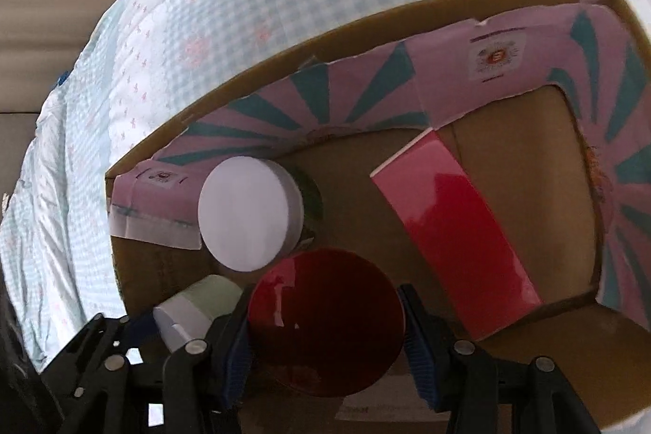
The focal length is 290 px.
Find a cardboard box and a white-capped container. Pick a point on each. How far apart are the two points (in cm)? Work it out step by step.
Cardboard box: at (519, 150), depth ≈ 13.9 cm
White-capped container: at (260, 212), depth ≈ 15.5 cm
Gap across the image ≈ 15.3 cm
Depth gap = 15.5 - 13.9 = 1.6 cm
Distance = √(gap across the image² + depth gap²) = √(15.3² + 1.6²) = 15.4 cm
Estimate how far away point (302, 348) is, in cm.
8.7
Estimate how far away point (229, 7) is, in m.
0.229
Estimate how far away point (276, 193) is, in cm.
15.1
